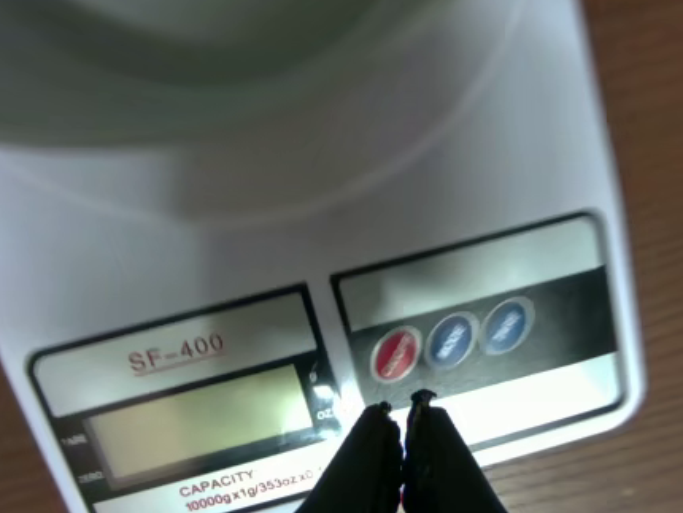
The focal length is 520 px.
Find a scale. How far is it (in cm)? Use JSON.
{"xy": [229, 297], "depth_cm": 12.1}
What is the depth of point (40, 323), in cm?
11.8
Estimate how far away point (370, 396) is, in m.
0.130
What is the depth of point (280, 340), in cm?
12.4
